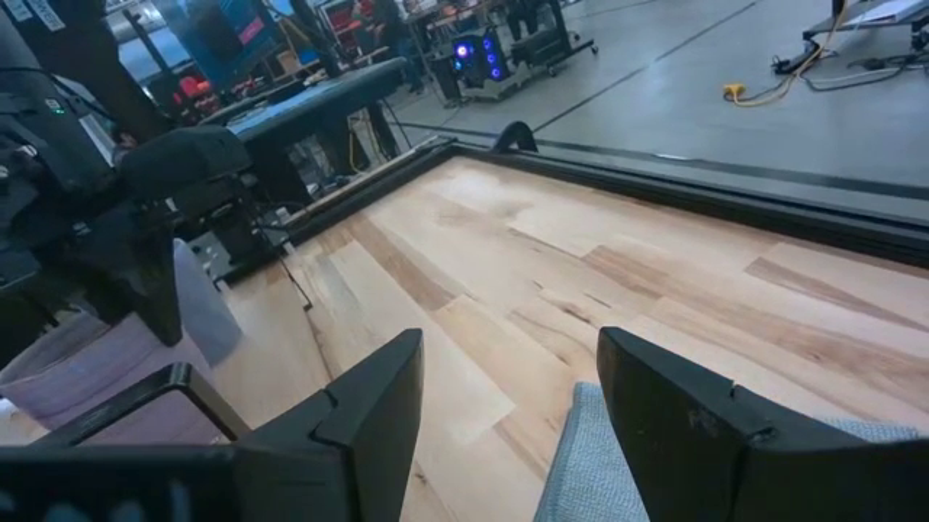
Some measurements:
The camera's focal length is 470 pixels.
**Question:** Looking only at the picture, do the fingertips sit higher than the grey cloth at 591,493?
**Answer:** yes

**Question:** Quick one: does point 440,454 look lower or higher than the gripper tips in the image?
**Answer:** lower

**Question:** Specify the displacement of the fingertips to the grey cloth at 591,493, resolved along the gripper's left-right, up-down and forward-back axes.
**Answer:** right 4.8 centimeters, then down 12.3 centimeters, then forward 7.2 centimeters

